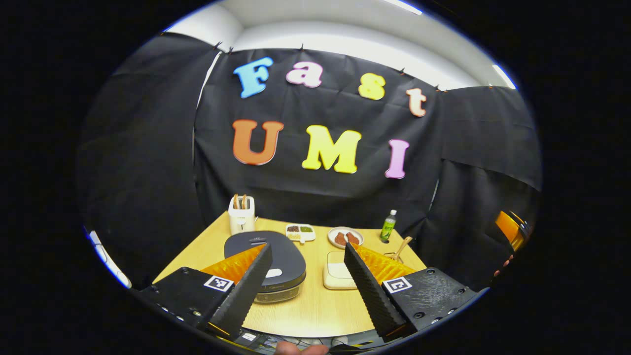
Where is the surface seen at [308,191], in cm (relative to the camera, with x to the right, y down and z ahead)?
(-3.7, 7.7, 94.7)

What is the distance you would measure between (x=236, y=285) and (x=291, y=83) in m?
1.036

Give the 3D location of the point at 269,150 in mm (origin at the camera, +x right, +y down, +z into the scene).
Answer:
(-262, -193, 874)

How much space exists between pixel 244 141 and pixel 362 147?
0.717m

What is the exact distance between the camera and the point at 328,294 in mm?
367

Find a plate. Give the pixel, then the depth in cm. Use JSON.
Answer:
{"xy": [333, 234], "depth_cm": 74.3}

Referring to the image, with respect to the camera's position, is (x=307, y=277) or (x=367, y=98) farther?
(x=367, y=98)

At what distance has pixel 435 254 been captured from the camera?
2.727 feet

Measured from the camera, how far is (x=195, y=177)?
2.710ft

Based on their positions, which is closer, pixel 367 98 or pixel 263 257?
pixel 263 257

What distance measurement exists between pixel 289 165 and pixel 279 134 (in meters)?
0.218

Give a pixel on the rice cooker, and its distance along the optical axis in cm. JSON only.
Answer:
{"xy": [286, 256], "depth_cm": 34.4}

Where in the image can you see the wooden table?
(316,308)

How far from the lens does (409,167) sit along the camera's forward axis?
92.8cm

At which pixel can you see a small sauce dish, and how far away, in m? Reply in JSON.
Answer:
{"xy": [301, 232], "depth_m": 0.732}

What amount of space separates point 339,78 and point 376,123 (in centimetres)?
40.6

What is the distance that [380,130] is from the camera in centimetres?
89.4

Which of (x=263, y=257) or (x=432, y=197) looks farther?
(x=432, y=197)

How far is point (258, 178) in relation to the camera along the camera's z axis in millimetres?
900

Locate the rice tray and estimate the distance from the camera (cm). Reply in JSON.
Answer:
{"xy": [338, 275], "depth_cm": 41.7}

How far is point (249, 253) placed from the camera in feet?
0.380

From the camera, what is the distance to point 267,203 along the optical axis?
36.75 inches

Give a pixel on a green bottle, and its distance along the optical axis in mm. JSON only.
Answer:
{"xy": [387, 225], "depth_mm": 703}
